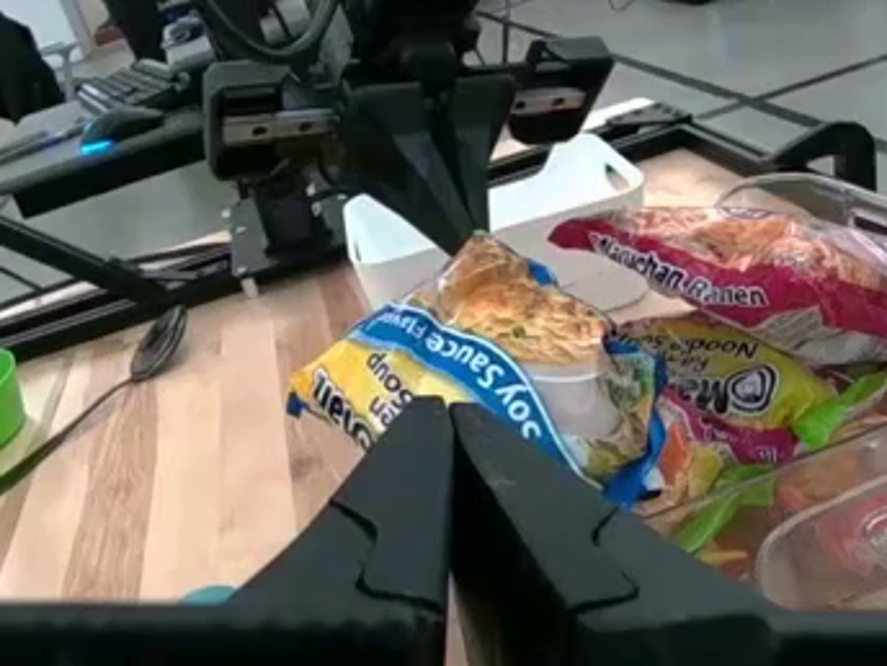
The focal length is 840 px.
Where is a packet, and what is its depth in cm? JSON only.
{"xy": [844, 292], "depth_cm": 28.1}
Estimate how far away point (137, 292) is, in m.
0.754
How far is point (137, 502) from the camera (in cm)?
51.2
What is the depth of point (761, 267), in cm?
28.7
